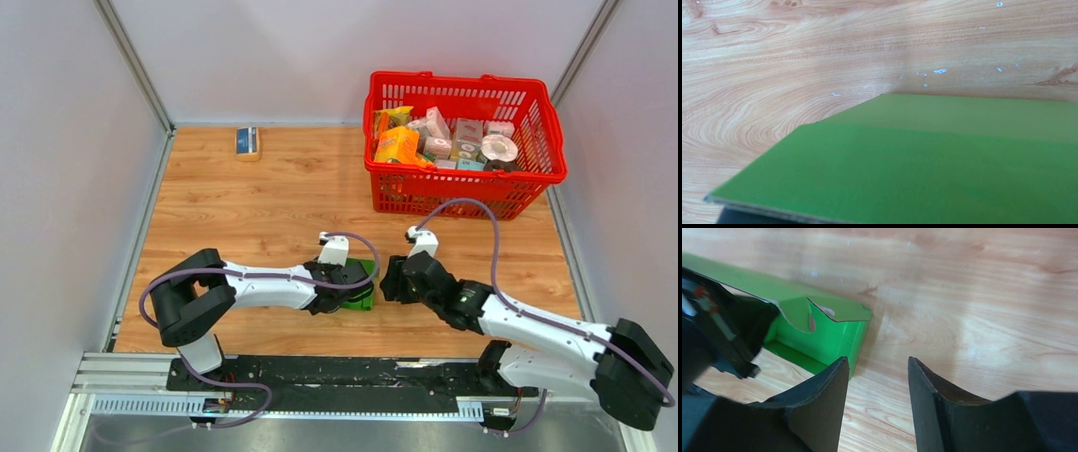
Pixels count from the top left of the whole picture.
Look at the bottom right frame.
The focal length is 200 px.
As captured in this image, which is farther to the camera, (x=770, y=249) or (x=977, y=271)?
(x=770, y=249)

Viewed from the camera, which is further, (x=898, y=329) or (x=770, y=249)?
(x=770, y=249)

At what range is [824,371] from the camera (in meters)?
0.114

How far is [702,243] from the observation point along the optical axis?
30.2 centimetres

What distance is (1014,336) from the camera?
0.566 ft

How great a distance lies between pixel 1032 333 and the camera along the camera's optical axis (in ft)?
0.551

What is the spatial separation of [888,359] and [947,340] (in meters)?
0.062

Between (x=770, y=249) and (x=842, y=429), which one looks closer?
(x=842, y=429)

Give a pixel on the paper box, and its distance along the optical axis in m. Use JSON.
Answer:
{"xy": [838, 337], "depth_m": 0.229}

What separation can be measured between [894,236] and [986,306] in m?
0.112

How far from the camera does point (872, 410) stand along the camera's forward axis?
223mm

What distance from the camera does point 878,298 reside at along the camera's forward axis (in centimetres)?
21.3

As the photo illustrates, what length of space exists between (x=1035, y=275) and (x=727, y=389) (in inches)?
16.07

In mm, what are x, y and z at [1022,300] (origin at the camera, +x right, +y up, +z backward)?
(123, 33, -169)

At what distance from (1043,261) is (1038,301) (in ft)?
0.105

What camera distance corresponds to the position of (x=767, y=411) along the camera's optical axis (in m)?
0.044

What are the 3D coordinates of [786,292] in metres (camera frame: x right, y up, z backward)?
(-0.057, 0.029, -0.126)

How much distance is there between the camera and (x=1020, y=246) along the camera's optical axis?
167 mm
